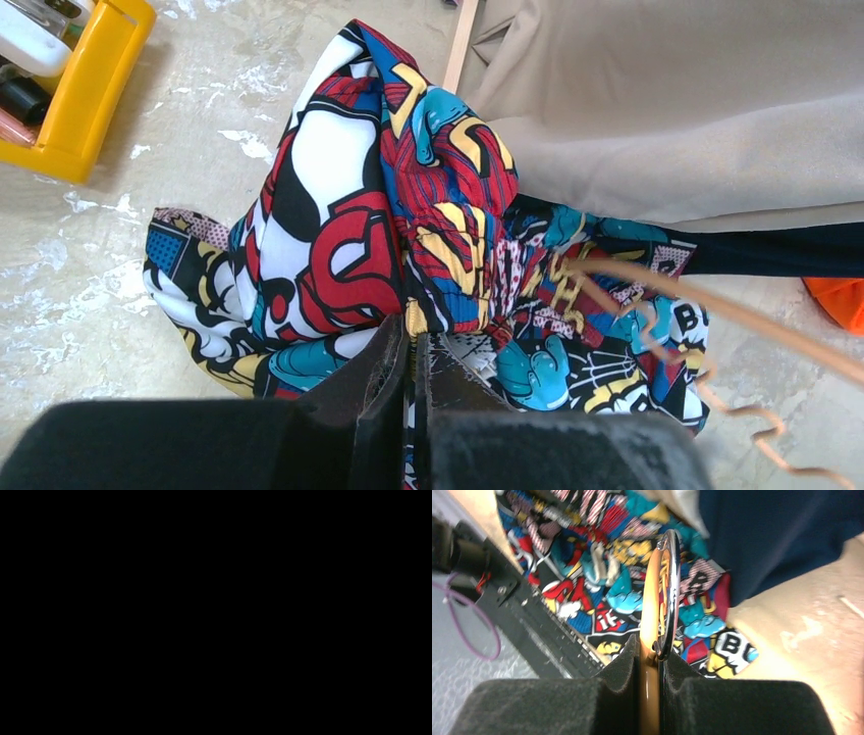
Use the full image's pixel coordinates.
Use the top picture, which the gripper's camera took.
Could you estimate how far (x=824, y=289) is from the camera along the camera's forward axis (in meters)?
0.482

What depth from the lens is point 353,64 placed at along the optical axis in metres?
0.185

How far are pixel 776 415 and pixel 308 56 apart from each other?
0.598 meters

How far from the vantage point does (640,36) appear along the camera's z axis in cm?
19.2

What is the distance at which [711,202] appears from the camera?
5.83 inches

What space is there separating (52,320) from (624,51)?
1.201 feet

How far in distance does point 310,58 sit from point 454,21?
0.126 metres

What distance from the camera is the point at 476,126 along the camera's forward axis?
159mm

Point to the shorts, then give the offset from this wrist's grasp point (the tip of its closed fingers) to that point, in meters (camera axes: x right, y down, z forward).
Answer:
[336,255], offset (-0.027, -0.023, 0.002)

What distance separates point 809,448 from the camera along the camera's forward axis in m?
0.498

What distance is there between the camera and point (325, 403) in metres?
0.074

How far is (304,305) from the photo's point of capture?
0.160 metres

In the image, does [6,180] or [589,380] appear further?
[589,380]

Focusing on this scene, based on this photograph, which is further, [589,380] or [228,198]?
[589,380]

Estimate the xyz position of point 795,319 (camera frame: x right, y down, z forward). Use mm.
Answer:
(409, 80, 496)

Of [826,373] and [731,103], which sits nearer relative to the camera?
[731,103]

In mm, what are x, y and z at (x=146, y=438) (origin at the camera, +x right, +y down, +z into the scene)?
(-21, 14, 31)

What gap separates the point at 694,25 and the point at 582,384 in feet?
0.893
